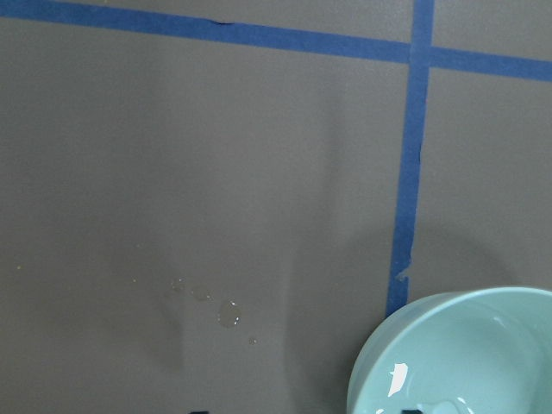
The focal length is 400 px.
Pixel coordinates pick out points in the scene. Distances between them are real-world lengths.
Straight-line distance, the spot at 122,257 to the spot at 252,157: 2.9 in.
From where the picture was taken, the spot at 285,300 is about 7.3 in away.
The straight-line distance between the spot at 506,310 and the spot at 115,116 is 7.7 in.
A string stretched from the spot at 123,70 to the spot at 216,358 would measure 5.4 in.
